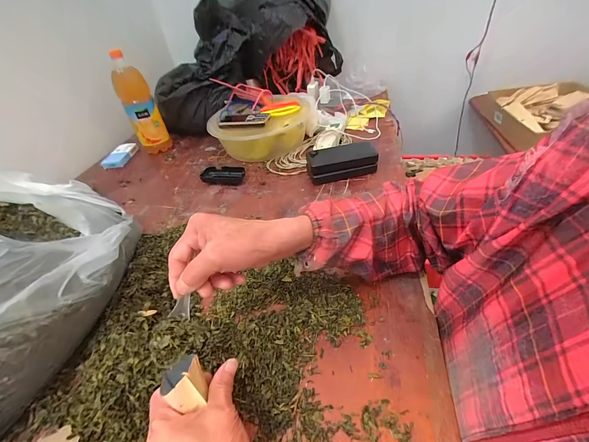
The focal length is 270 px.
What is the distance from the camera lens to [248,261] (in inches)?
10.92

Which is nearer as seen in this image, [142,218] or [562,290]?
[562,290]

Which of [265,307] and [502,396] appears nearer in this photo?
[502,396]

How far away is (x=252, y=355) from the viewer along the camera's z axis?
349 mm

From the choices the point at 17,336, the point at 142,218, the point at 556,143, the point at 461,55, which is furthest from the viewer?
the point at 461,55

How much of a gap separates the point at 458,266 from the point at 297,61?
32.76 inches

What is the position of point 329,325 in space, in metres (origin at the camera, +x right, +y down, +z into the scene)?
(0.047, 0.143, 0.377)

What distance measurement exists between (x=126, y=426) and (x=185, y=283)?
0.179 meters

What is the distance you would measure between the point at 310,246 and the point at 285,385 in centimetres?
16.7

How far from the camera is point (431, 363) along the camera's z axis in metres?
0.333

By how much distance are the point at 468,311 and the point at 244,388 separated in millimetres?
277

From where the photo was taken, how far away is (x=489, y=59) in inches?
36.33

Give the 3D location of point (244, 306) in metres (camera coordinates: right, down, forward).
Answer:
(-0.075, 0.129, 0.416)

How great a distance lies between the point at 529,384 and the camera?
0.205 meters

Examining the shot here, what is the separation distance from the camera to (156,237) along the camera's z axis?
544 millimetres

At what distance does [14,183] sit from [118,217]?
0.147 metres

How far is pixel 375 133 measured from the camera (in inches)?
29.67

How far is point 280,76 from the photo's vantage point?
0.902 m

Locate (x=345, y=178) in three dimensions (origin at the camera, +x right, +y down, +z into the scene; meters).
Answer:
(0.117, -0.096, 0.627)

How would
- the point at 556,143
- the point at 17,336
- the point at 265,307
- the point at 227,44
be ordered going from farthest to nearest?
the point at 227,44 → the point at 265,307 → the point at 17,336 → the point at 556,143

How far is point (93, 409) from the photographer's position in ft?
1.007

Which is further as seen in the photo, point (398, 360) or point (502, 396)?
point (398, 360)

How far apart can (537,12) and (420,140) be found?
0.513 metres
